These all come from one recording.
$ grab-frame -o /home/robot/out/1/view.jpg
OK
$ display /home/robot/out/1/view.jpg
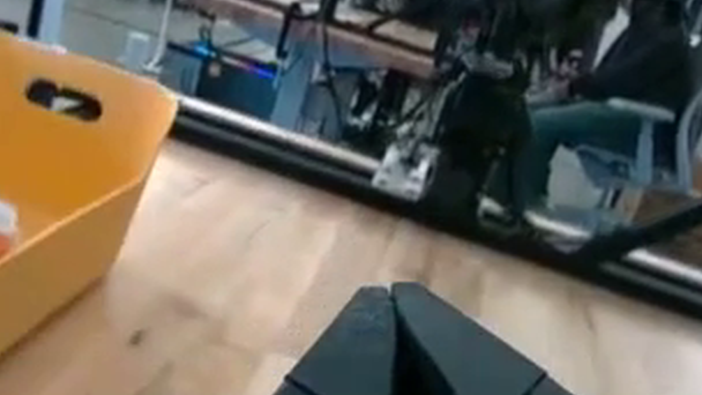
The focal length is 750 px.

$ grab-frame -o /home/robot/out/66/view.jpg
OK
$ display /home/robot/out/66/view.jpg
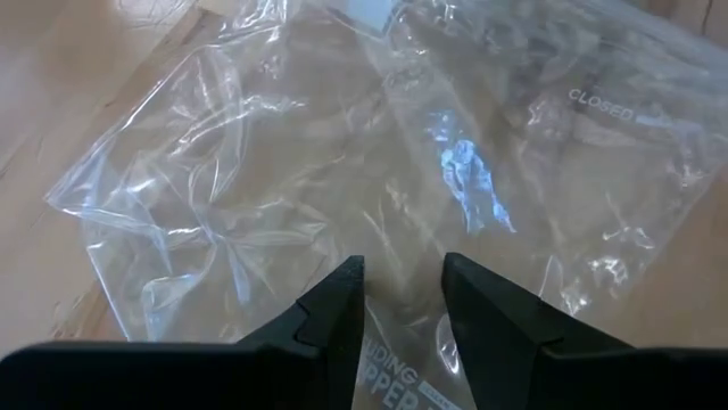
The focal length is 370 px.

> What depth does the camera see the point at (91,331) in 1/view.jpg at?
43.2 cm
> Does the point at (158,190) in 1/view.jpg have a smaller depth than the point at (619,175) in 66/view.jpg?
No
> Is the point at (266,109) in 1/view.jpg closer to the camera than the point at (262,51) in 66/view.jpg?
No
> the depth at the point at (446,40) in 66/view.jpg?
13.6 cm
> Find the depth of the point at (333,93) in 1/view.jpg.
242.2 cm
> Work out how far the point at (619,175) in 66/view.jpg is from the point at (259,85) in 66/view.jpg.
12.6 cm
